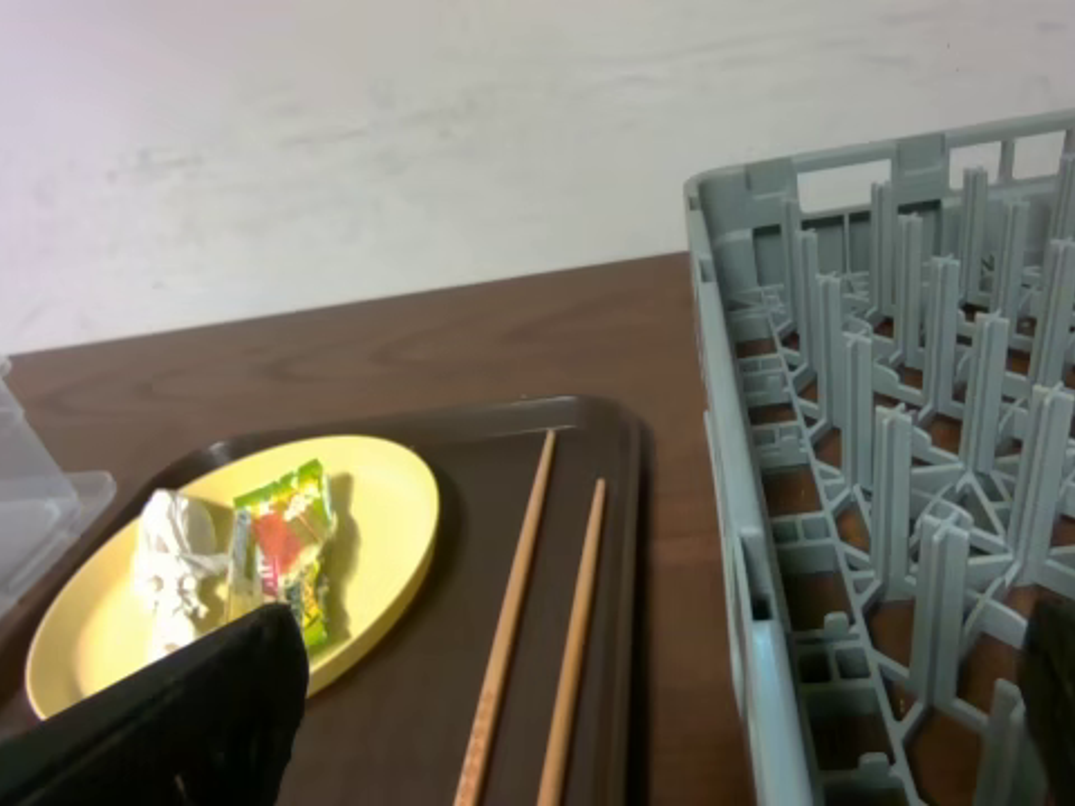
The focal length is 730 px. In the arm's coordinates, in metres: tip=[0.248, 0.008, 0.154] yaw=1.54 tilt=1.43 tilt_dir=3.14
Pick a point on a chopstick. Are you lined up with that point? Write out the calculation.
Chopstick: at (491, 690)
Going straight down, the gripper lands: below the image
Error right in the image ≈ -0.091 m
Error up in the image ≈ 0.113 m
Image right, in the arm's axes = (cos(yaw), sin(yaw)) = (cos(1.54), sin(1.54)) = (0.031, 1.000)
Image up, in the arm's axes = (-sin(yaw), cos(yaw)) = (-1.000, 0.031)
Move = error right × image right + error up × image up = -0.091 × (0.031, 1.000) + 0.113 × (-1.000, 0.031) = (-0.116, -0.087) m
Goal = tip + move = (0.248, 0.008) + (-0.116, -0.087) = (0.132, -0.079) m
Length of the move = √((-0.116)² + (-0.087)²) = 0.145 m
Lined up (within 0.02 m)? 0.145 ≥ 0.02, so no
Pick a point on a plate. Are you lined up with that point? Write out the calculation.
Plate: at (88, 645)
Going straight down, the gripper lands: below the image
Error right in the image ≈ -0.289 m
Error up in the image ≈ 0.154 m
Image right, in the arm's axes = (cos(yaw), sin(yaw)) = (cos(1.54), sin(1.54)) = (0.031, 1.000)
Image up, in the arm's axes = (-sin(yaw), cos(yaw)) = (-1.000, 0.031)
Move = error right × image right + error up × image up = -0.289 × (0.031, 1.000) + 0.154 × (-1.000, 0.031) = (-0.163, -0.284) m
Goal = tip + move = (0.248, 0.008) + (-0.163, -0.284) = (0.085, -0.276) m
Length of the move = √((-0.163)² + (-0.284)²) = 0.327 m
Lined up (within 0.02 m)? 0.327 ≥ 0.02, so no
